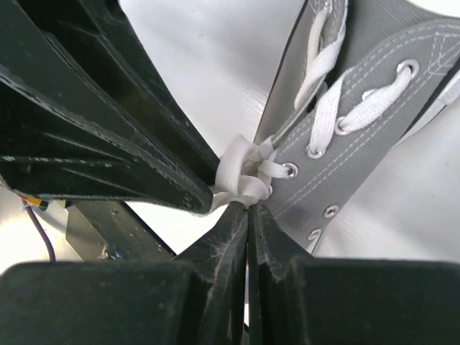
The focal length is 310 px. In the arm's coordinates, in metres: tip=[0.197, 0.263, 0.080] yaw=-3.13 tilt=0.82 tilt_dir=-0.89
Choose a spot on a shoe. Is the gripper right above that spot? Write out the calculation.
Shoe: pixel (384, 59)
Spot straight below the gripper: (309, 175)
Offset right in the picture ≈ 0.050 m
Offset up in the picture ≈ 0.068 m
Picture right, in the arm's axes = (cos(yaw), sin(yaw)) = (cos(-3.13), sin(-3.13)) = (-1.000, -0.012)
Picture up, in the arm's axes = (-sin(yaw), cos(yaw)) = (0.012, -1.000)
Move = offset right · picture right + offset up · picture up = 0.050 · (-1.000, -0.012) + 0.068 · (0.012, -1.000) = (-0.049, -0.069) m
New position = tip + move = (0.197, 0.263) + (-0.049, -0.069) = (0.148, 0.194) m
Length of the move = √((-0.049)² + (-0.069)²) = 0.085 m
Lined up (within 0.02 m)? 0.085 ≥ 0.02, so no
